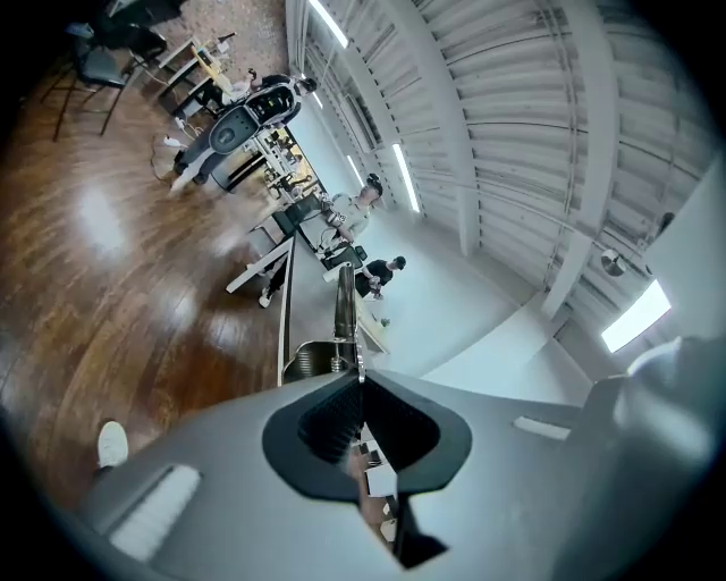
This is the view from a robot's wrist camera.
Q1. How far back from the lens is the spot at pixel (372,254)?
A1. 436.0 cm

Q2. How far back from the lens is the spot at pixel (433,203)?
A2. 343.3 cm

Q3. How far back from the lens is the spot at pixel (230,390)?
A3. 82.5 cm

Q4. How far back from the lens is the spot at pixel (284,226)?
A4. 204.8 cm

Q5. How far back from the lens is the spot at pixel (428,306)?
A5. 270.0 cm

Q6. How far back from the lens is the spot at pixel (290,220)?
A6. 222.0 cm

